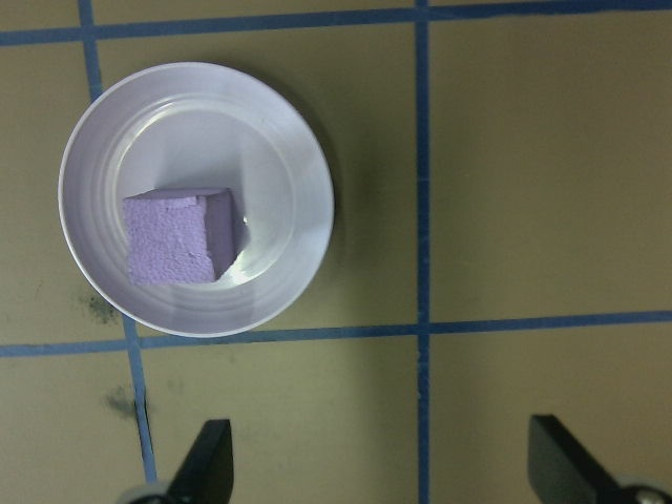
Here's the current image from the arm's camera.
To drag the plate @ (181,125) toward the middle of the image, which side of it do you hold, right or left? right
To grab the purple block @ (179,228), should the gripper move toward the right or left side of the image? left
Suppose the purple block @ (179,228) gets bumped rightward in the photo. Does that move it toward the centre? yes
